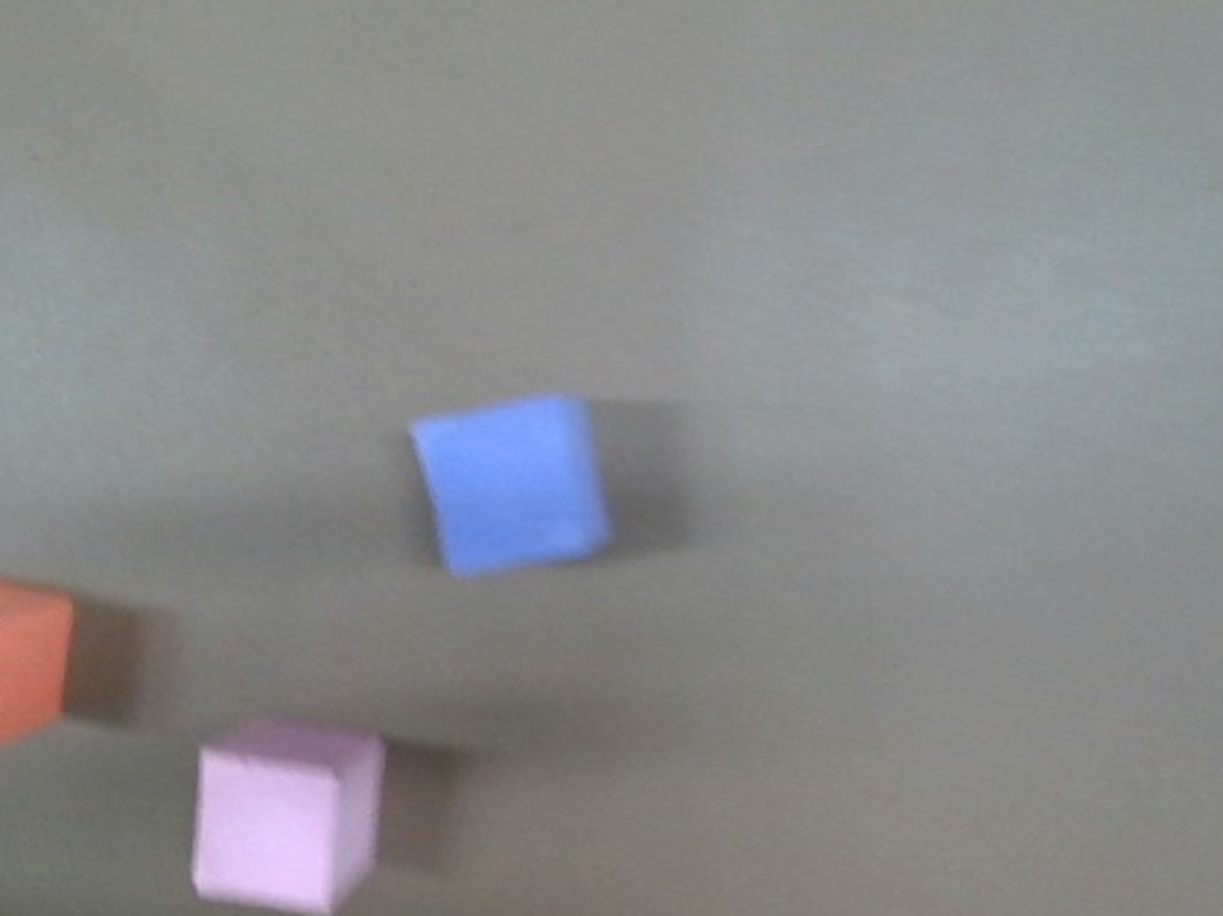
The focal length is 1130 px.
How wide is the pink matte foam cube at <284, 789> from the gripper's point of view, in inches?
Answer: 2.9 in
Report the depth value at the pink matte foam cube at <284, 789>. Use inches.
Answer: 18.6 in
